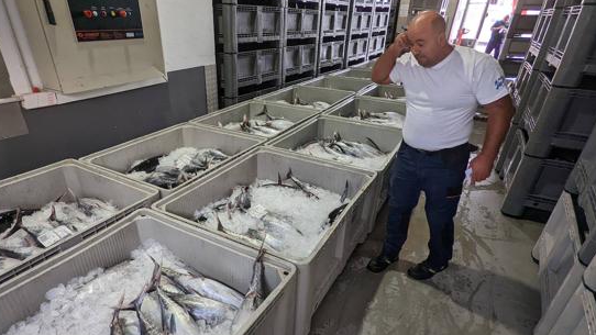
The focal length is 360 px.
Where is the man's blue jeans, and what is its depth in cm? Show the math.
Location: (437, 198)
Opposite edges: (428, 264), (433, 153)
Span in pixels = √((433 - 428)² + (264 - 153)²) = 111 px
True span ≈ 70.1 cm
Depth = focal length × true span / span in pixels = 360 × 70.1 / 111 = 227.4 cm
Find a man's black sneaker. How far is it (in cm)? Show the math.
Location: (423, 270)
Opposite edges: (406, 274), (448, 266)
Span in pixels = √((448 - 406)² + (274 - 266)²) = 43 px
True span ≈ 29.5 cm
Depth = focal length × true span / span in pixels = 360 × 29.5 / 43 = 247.0 cm
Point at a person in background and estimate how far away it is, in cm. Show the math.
Location: (438, 134)
Opposite edges: (420, 279), (442, 18)
Span in pixels = √((442 - 420)² + (279 - 18)²) = 262 px
True span ≈ 153.7 cm
Depth = focal length × true span / span in pixels = 360 × 153.7 / 262 = 211.2 cm
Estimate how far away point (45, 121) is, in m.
2.388
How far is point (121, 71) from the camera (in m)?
2.605
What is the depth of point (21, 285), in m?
1.526
